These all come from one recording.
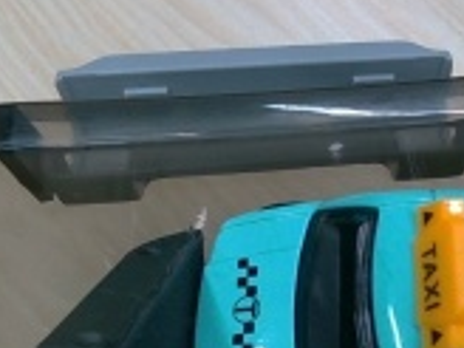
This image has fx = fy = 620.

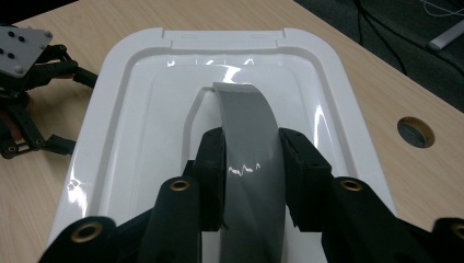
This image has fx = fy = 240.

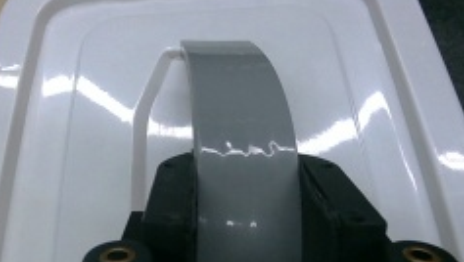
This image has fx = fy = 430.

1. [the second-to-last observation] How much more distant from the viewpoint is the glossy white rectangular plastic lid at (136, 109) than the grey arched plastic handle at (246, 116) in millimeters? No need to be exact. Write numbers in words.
fifty-eight millimetres
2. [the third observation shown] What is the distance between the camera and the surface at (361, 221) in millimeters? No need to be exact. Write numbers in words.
seventy-three millimetres
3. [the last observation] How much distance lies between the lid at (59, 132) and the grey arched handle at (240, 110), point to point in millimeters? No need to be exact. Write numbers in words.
seventy-seven millimetres
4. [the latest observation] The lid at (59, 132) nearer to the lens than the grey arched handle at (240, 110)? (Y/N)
N
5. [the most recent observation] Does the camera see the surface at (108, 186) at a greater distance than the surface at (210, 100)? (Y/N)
Y
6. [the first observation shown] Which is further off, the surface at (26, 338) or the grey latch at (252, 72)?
the surface at (26, 338)
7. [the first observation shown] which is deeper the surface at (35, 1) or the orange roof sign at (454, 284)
the surface at (35, 1)
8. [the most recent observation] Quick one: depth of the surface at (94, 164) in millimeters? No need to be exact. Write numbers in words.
one hundred twenty-nine millimetres
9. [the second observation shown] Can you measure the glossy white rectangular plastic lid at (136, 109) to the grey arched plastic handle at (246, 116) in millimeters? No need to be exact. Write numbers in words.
eighty-eight millimetres
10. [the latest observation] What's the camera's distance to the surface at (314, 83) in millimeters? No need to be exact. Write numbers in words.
one hundred fifty-eight millimetres
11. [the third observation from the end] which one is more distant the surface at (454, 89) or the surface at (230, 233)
the surface at (454, 89)
